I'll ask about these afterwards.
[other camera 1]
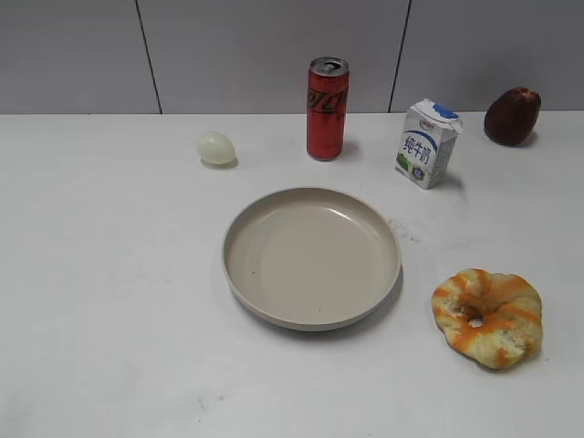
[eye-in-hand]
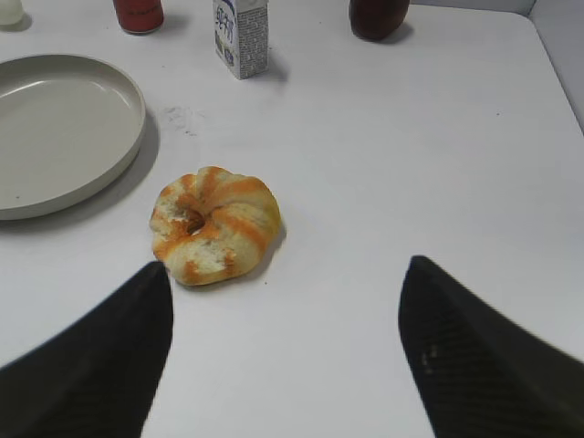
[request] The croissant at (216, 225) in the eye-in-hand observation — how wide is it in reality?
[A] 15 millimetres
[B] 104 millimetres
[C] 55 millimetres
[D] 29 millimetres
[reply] B
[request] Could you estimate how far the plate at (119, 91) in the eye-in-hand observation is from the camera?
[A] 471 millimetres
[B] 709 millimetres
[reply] A
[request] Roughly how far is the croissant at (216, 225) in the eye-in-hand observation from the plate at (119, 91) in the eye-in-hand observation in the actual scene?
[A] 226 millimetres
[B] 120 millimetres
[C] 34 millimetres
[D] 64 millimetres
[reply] A
